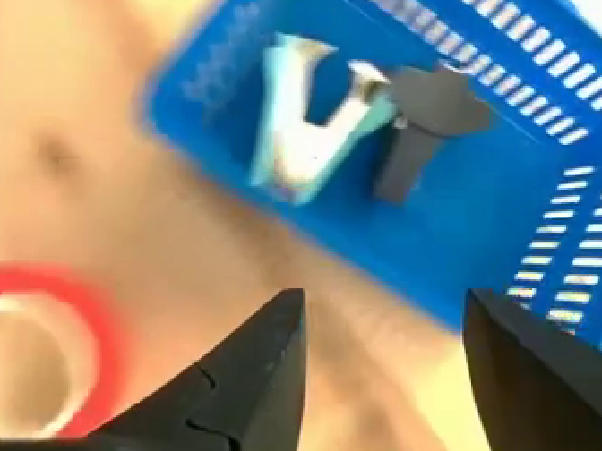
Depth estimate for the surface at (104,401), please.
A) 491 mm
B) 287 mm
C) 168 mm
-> C
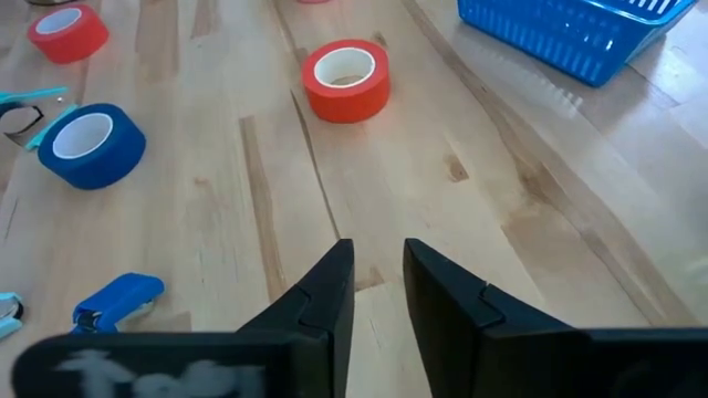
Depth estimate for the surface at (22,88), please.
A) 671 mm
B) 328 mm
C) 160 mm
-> B
